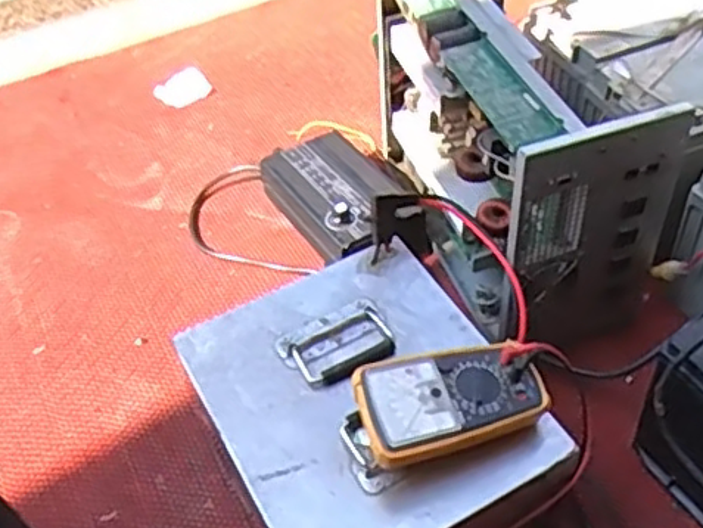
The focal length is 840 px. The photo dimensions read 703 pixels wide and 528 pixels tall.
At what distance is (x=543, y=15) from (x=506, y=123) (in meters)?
0.385

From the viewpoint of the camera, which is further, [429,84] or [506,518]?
[429,84]

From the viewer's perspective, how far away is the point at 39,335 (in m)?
1.075

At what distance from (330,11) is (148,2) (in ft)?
1.500

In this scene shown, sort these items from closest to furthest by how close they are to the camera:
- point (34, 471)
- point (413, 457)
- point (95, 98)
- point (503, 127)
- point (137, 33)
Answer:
point (413, 457), point (503, 127), point (34, 471), point (95, 98), point (137, 33)

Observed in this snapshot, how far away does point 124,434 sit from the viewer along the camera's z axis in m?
0.961

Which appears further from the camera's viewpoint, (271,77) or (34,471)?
(271,77)

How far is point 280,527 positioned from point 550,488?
242mm

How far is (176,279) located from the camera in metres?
1.111

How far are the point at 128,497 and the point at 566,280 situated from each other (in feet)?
1.730

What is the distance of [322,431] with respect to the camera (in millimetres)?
758

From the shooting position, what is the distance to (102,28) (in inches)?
67.47

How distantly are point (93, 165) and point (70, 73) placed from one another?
29.4cm

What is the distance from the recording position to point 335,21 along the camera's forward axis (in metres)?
1.488

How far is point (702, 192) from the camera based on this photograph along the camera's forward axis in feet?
2.995

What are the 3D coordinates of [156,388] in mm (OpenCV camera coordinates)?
(-230, 147, 1000)

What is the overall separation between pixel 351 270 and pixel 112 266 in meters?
0.422

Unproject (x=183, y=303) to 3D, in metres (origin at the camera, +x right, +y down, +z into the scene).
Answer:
(-0.217, 0.050, 1.088)

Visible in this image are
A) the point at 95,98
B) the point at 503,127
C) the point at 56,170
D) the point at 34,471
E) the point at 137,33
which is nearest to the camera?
the point at 503,127

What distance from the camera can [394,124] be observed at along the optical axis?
1142 millimetres

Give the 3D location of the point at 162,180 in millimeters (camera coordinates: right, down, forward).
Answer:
(-284, -126, 1267)

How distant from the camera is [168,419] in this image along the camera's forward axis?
38.34 inches

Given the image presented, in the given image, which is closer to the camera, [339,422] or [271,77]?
[339,422]
